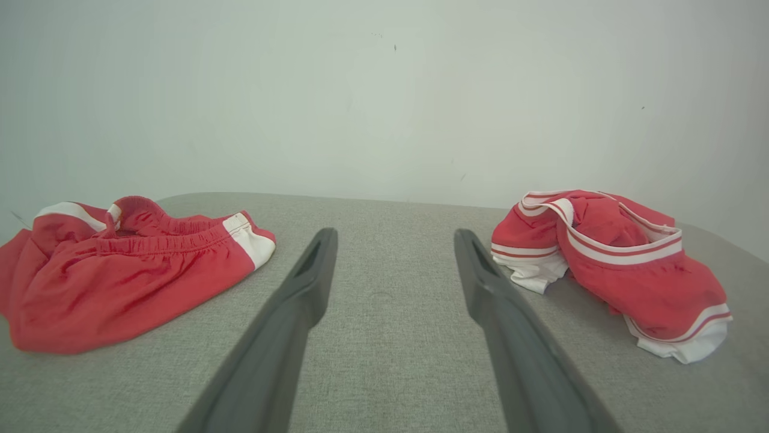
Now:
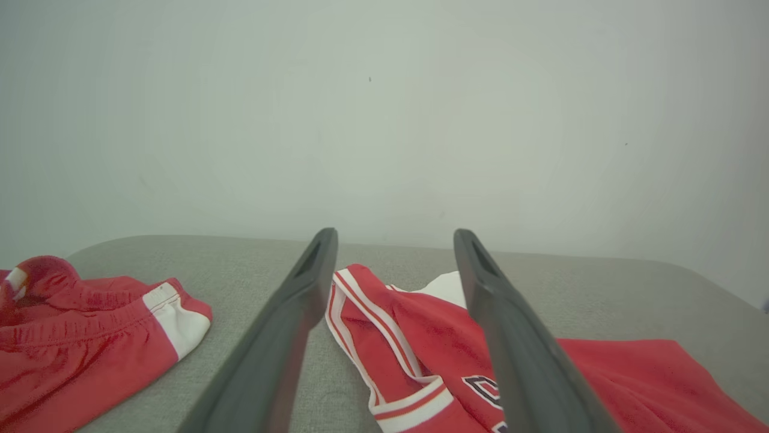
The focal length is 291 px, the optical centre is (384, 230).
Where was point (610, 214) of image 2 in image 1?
[631, 174]
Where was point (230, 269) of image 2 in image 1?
[281, 213]
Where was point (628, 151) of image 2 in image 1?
[649, 109]
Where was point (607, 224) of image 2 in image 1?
[627, 183]
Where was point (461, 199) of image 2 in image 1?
[483, 161]
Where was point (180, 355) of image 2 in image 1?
[256, 265]
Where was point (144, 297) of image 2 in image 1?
[224, 222]
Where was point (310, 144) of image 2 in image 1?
[341, 110]
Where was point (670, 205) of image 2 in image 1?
[693, 165]
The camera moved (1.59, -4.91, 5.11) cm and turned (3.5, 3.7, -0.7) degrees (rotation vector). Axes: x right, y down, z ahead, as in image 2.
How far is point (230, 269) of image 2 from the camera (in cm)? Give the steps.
Same point in image 1: (281, 213)
Lens distortion: small
Corrected for the turn = (281, 213) rotated by (-3.5, -3.7, 0.7) degrees = (260, 229)
Shift in y = 229 − 269 = -40 px
Pixels from centre = 229 − 230 = -1 px
Depth = (focal length × move down − pixels from centre × move ahead) / shift = (291 × (-4.91) − (-1) × 5.11) / (-40) = (-1428.81 − (-5.11)) / (-40) = -1423.7 / (-40) = 35.6 cm
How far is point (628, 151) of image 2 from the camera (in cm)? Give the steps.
Same point in image 1: (649, 109)
Lens distortion: too large to triangulate
Depth by eye ≈ 63.1 cm
